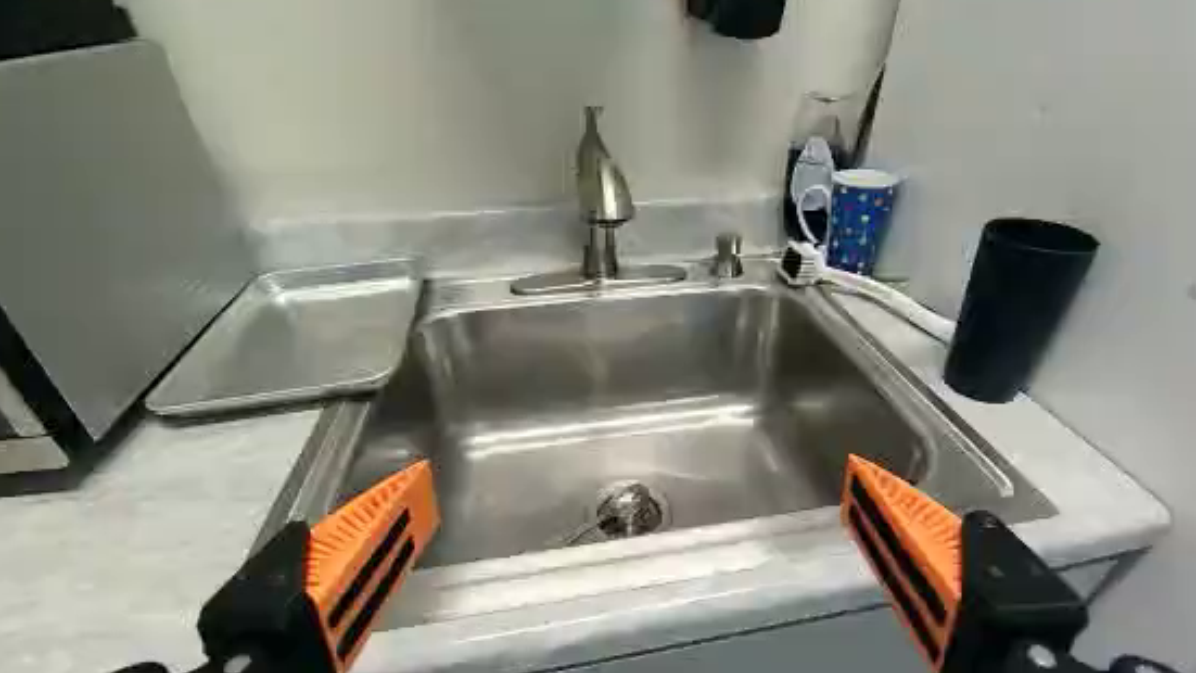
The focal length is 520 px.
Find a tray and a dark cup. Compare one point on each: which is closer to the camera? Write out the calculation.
Tray: at (313, 333), depth ≈ 66.7 cm
Dark cup: at (1032, 265), depth ≈ 44.6 cm
Comparison: 44.6 < 66.7
Closer to the camera: dark cup
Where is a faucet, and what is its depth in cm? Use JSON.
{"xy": [602, 189], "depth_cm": 51.0}
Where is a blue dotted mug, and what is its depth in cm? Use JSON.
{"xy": [862, 192], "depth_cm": 69.1}
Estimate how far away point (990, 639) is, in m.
0.11
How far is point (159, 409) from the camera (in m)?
0.49
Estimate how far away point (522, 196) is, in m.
0.79
